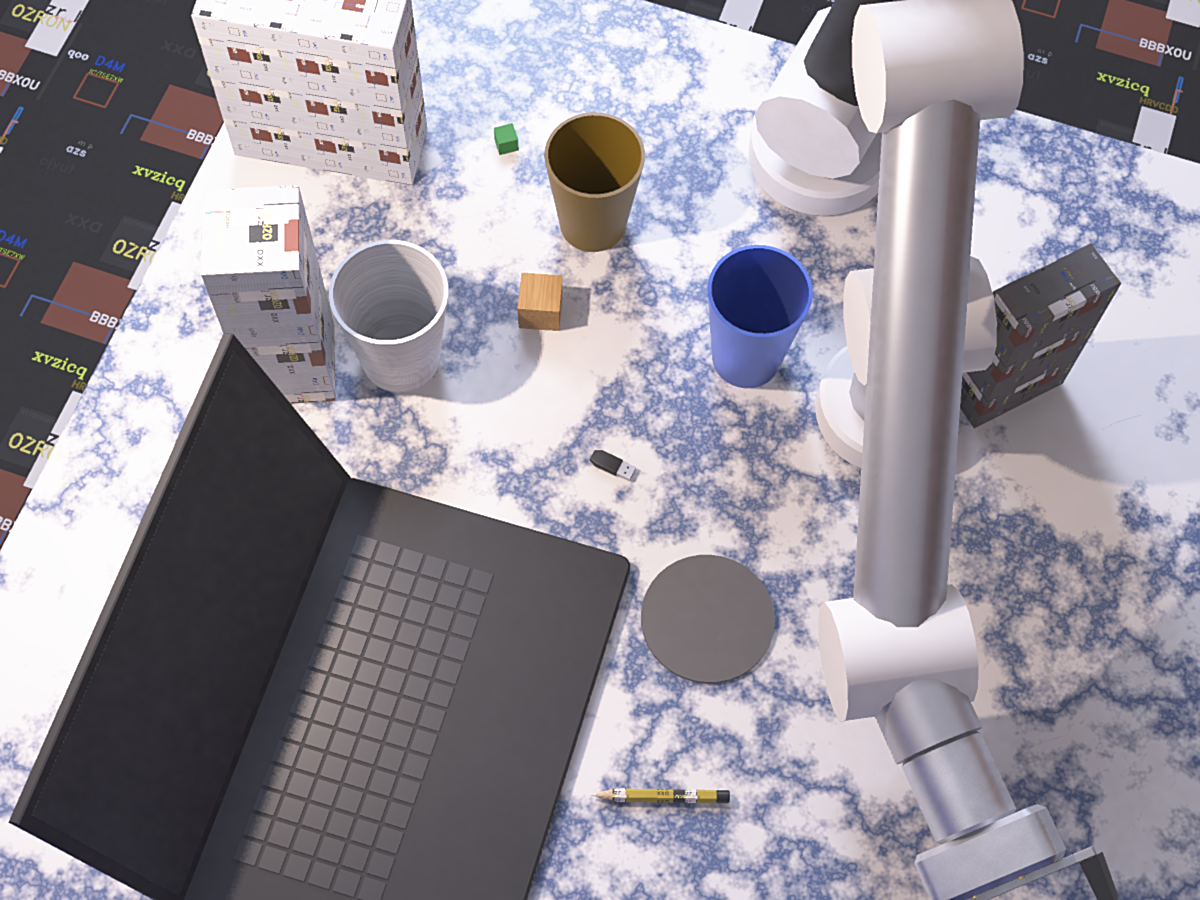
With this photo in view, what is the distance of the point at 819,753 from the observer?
1.332m

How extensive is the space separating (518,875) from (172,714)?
0.898 feet

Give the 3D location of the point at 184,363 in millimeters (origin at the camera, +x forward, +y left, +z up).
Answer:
(1454, 342, 71)

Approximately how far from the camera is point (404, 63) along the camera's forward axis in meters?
1.404

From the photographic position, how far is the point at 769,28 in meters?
2.605

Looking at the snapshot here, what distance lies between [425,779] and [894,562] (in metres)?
0.384

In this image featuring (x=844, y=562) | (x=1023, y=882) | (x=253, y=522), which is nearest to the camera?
(x=1023, y=882)

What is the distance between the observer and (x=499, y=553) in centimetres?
137.9

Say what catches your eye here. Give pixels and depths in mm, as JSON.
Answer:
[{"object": "laptop", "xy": [319, 679], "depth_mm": 1334}, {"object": "pencil", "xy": [665, 795], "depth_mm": 1307}]

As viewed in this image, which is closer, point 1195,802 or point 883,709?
point 883,709

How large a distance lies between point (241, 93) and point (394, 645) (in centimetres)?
47.1

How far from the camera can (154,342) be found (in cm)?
146.2

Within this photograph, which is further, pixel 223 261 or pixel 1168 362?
pixel 1168 362

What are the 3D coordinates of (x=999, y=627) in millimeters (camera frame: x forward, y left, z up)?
(1375, -311, -138)

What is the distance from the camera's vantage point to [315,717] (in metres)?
1.322

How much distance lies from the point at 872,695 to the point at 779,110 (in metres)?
0.498

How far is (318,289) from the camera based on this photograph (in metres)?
1.364

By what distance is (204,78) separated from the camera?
2.551 m
